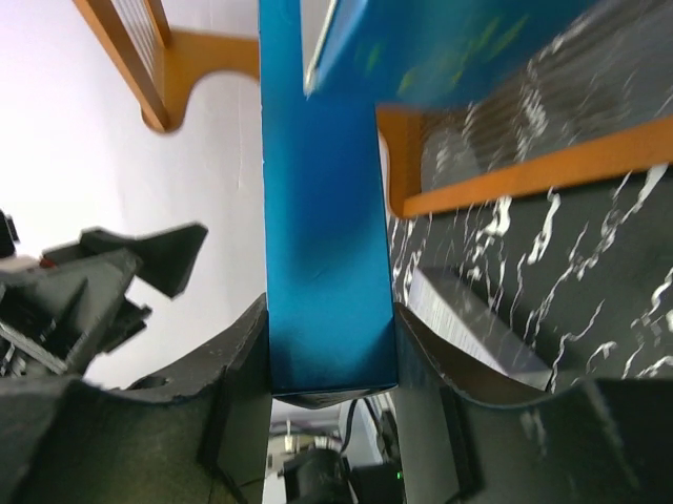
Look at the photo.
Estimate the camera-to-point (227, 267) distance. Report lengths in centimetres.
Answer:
66.0
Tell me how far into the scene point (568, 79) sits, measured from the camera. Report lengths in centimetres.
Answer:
26.9
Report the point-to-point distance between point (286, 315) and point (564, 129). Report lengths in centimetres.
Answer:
24.6
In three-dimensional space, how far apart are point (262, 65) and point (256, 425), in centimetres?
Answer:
11.5
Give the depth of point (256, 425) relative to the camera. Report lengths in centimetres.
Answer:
8.8
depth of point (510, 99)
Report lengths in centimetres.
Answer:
32.7
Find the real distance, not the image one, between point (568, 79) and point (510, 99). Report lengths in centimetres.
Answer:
6.1
